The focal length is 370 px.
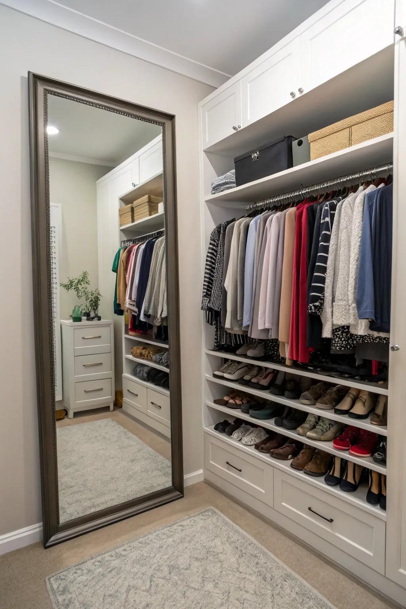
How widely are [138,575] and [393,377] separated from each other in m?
1.44

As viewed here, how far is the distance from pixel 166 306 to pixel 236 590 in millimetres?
1493

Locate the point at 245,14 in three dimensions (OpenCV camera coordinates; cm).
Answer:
(23, -157, 202)

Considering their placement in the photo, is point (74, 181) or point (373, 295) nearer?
point (373, 295)

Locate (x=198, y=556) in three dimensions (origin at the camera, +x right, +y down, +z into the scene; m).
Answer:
(-0.02, 1.24, 1.84)

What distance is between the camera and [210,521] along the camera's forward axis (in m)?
2.12

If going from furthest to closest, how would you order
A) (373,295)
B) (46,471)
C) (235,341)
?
(235,341) > (46,471) > (373,295)

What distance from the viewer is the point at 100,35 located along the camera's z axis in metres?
2.11

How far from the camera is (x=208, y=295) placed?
2400 mm

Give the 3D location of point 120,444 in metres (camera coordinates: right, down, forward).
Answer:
(-0.49, 0.84, 2.24)

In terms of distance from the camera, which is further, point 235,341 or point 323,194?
point 235,341

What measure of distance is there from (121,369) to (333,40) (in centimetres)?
198

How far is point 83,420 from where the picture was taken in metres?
2.10

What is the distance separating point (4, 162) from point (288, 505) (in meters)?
2.30

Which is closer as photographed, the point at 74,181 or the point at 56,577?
the point at 56,577

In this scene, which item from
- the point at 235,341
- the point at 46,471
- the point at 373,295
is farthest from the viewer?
the point at 235,341

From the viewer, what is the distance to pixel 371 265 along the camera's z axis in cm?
150

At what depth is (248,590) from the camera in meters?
1.63

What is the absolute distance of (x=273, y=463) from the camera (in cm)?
206

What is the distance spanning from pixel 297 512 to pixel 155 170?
210 cm

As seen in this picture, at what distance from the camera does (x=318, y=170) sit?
1887mm

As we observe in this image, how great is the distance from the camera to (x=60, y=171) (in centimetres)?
200

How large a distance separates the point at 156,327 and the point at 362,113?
1572mm
